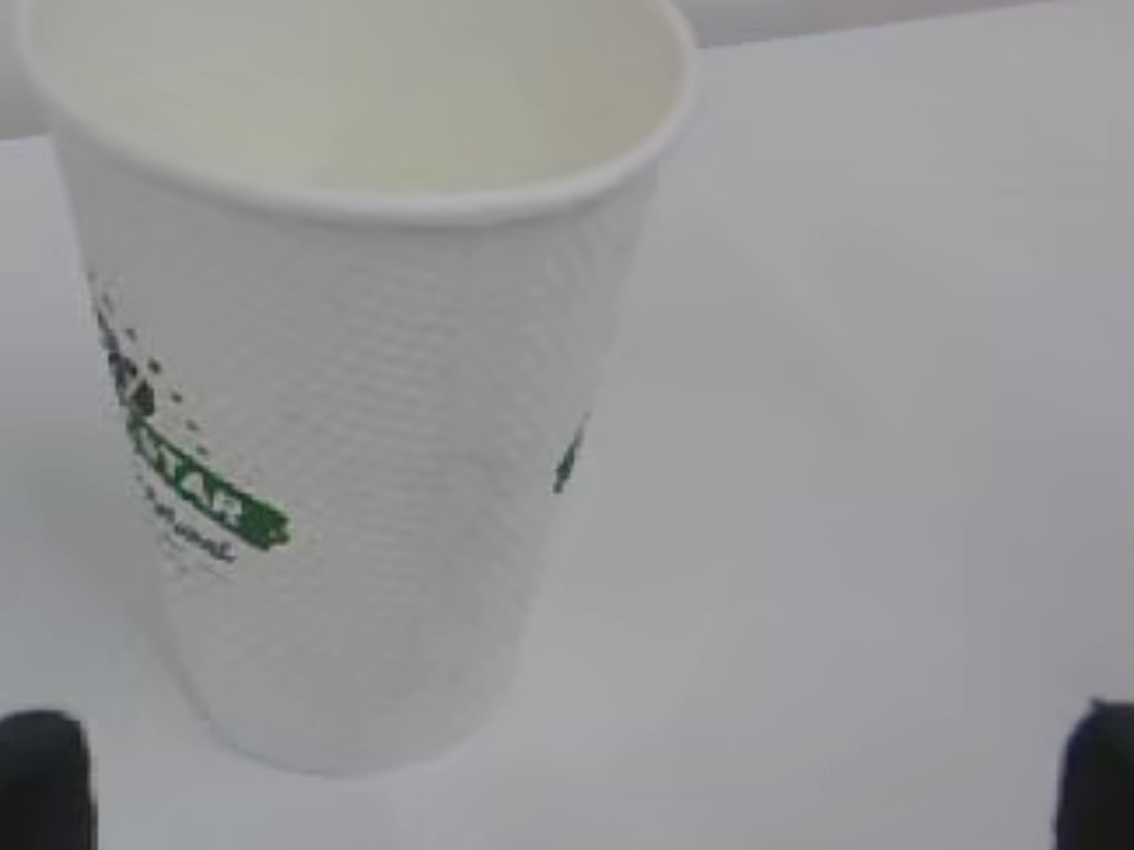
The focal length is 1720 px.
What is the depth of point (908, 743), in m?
0.283
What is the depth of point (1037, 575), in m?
0.316
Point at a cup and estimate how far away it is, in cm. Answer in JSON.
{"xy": [341, 337], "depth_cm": 20.3}
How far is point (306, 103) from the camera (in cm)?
26.7
